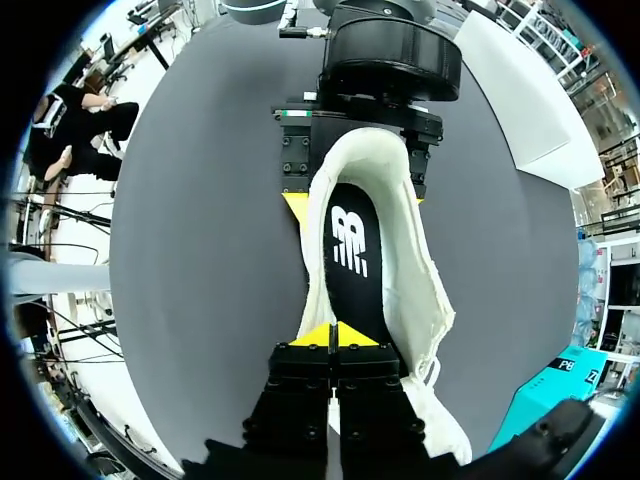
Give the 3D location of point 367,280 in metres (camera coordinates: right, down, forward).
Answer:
(0.027, 0.029, 0.173)

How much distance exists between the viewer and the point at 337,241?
0.552 feet

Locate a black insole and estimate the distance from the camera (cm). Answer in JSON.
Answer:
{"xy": [349, 240], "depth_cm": 17.1}

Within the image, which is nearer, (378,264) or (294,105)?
(294,105)

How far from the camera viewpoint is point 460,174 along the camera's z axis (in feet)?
0.75

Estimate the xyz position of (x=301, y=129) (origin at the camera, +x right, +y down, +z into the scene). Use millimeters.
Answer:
(-24, -84, 133)

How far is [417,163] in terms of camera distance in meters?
0.16

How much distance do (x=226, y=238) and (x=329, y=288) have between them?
0.406ft

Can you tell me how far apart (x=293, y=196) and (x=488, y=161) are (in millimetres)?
291

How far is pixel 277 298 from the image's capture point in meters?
0.20

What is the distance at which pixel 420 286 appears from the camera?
0.399 feet

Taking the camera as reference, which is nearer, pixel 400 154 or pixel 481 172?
pixel 400 154

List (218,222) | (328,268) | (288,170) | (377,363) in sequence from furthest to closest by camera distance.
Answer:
(218,222), (328,268), (288,170), (377,363)

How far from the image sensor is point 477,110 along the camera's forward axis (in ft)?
0.81

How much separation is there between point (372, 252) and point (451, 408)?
0.27 meters

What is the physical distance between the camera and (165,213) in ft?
0.65

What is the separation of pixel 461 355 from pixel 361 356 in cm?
22.6

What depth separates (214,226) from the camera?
0.663ft
